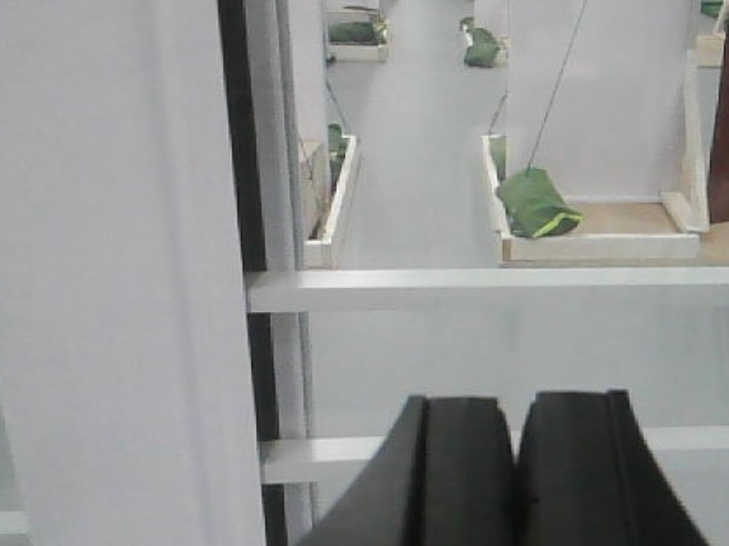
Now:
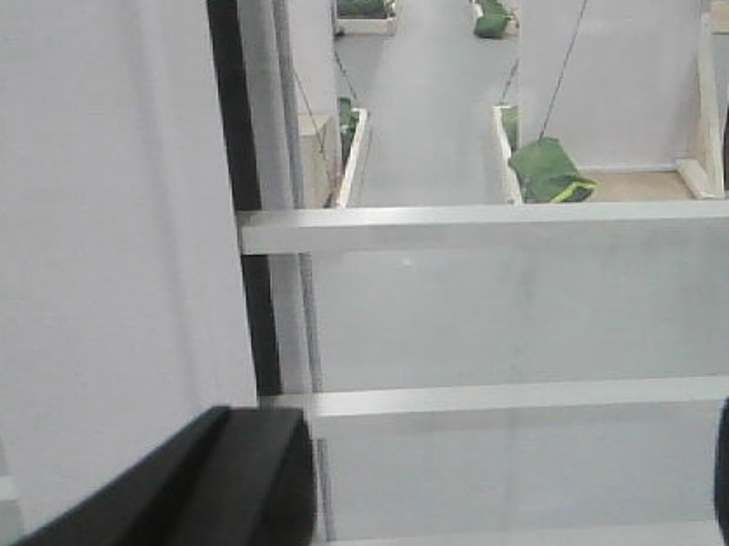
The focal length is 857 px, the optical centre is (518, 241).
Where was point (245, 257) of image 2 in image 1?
[250, 315]
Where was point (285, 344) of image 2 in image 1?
[284, 394]
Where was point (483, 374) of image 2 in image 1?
hidden
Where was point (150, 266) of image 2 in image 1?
[159, 320]
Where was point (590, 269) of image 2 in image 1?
[575, 325]
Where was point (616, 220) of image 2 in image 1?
[601, 278]
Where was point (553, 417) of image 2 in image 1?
hidden
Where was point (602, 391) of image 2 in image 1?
hidden
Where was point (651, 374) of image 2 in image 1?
hidden
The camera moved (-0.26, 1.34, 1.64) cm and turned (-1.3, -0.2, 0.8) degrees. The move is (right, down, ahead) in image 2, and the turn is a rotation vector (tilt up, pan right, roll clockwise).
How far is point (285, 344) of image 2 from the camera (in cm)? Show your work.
Match in image 1: (284, 394)
Lens distortion: small
Corrected for the turn = (284, 394) rotated by (1.3, 0.2, -0.8) degrees = (290, 377)
Parallax in y = 377 - 344 = 33 px
Pixels from centre = 377 - 241 = 136 px
Depth = (focal length * move down - pixels from centre * move ahead) / parallax = (857 * 1.34 - 136 * 1.64) / 33 = (1148.38 - 223.04) / 33 = 925.34 / 33 = 28.0 cm
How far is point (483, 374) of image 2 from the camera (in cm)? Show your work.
Match in image 1: hidden, so can't triangulate
Depth by eye ≈ 30.6 cm
